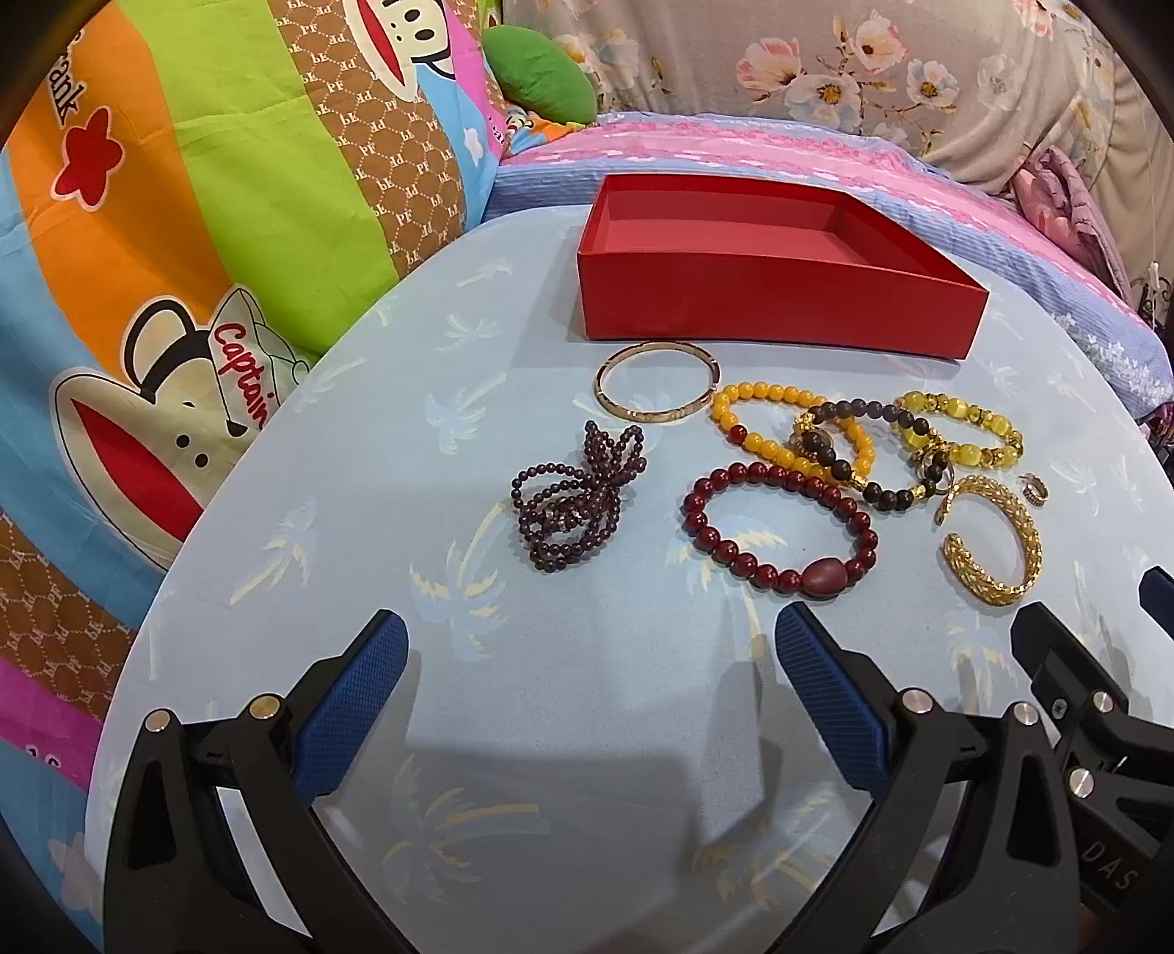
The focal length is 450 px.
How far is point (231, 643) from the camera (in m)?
0.13
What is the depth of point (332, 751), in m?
0.07
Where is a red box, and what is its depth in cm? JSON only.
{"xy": [679, 256], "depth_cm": 19.0}
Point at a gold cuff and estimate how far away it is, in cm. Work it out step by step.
Location: (609, 405)
Edge pixels: (593, 382), (717, 382)
Apparent span = 717 - 593 = 124 px
Physical span ≈ 5.8 cm
Distance = focal length × physical span / apparent span = 450 × 5.8 / 124 = 21.0 cm
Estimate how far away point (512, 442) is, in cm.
18.6
